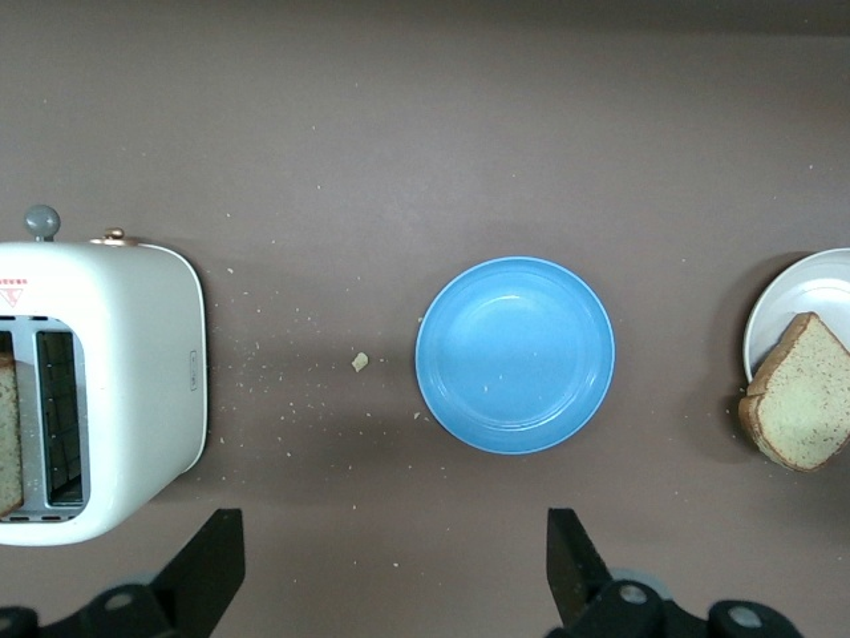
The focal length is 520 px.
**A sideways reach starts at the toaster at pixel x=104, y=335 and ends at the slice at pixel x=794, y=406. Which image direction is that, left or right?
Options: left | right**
right

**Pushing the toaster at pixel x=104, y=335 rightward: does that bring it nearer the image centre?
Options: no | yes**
yes

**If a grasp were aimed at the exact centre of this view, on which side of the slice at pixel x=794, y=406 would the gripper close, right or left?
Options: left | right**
left

